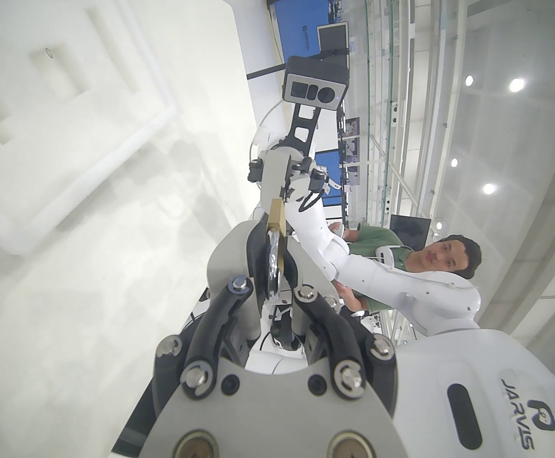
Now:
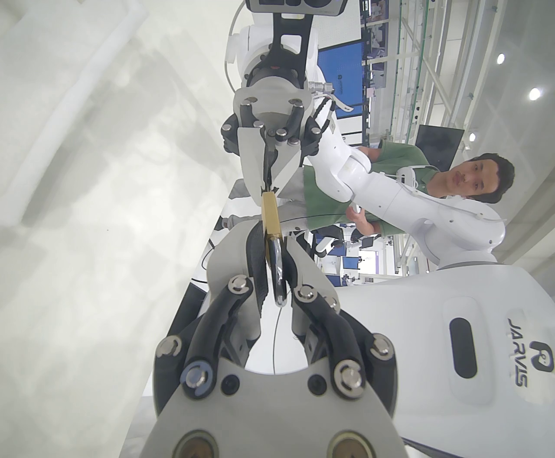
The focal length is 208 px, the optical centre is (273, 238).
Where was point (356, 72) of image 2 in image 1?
[335, 172]
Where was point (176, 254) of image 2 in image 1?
[164, 314]
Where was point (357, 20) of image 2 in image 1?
[335, 135]
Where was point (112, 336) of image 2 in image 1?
[78, 398]
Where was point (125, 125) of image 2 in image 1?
[147, 188]
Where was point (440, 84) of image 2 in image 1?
[405, 183]
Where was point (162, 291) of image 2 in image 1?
[141, 353]
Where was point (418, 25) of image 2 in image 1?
[383, 139]
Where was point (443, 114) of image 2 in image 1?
[411, 207]
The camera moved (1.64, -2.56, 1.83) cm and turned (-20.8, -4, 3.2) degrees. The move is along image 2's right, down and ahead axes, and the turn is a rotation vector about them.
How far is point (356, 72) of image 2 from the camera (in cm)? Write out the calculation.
Same point in image 1: (335, 172)
Lens distortion: too large to triangulate
Depth ~ 317.4 cm
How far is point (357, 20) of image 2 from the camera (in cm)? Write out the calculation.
Same point in image 1: (335, 135)
Lens distortion: too large to triangulate
Depth ~ 274.9 cm
